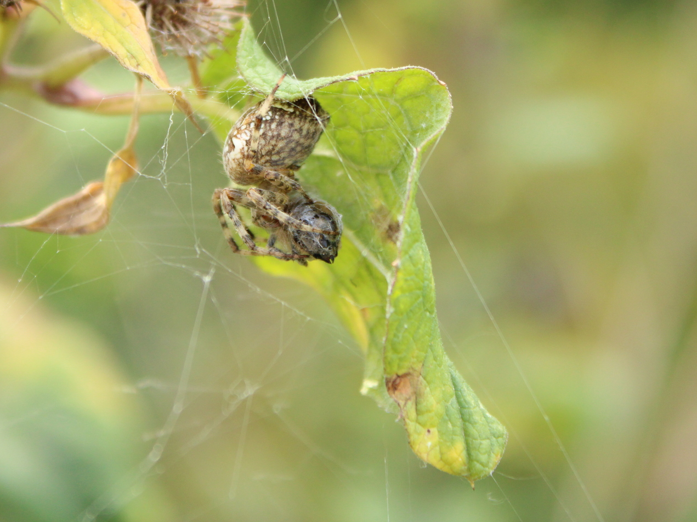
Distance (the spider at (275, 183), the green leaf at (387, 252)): 0.9 inches
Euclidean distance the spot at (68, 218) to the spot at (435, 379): 1.7 inches
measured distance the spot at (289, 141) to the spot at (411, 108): 0.8 inches
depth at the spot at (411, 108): 3.8 inches
